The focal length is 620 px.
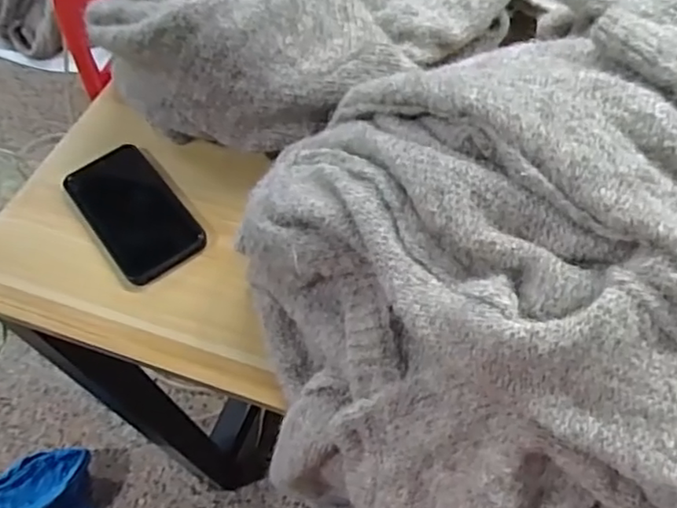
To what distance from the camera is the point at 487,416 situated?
1.185 feet

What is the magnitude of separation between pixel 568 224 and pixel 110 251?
0.403m

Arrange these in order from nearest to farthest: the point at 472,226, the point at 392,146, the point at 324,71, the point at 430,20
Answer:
1. the point at 472,226
2. the point at 392,146
3. the point at 324,71
4. the point at 430,20

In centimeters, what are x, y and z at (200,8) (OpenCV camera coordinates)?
(-11.0, -19.7, 51.3)

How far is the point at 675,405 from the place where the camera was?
0.322 meters

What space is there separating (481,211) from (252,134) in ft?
0.854

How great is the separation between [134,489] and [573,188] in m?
1.025

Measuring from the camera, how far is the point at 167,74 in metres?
0.550

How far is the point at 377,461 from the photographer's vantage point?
1.321ft

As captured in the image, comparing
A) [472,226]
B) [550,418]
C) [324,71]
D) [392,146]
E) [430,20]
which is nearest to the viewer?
[550,418]

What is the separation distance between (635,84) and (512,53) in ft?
0.357

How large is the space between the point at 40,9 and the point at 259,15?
1.516 meters

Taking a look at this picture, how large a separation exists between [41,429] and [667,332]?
3.915 ft

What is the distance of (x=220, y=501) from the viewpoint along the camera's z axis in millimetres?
1105

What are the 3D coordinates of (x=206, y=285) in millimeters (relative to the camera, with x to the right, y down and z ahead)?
(-113, 28, 543)

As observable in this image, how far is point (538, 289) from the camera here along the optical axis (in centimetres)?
35.5

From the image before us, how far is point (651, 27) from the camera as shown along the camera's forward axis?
403 millimetres

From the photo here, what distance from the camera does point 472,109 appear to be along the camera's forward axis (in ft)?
1.295

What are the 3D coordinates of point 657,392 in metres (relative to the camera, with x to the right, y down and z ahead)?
(0.175, 0.076, 0.324)

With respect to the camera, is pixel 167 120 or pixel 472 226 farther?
pixel 167 120

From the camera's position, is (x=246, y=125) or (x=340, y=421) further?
(x=246, y=125)

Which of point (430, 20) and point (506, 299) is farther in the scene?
point (430, 20)

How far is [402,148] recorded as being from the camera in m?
0.419
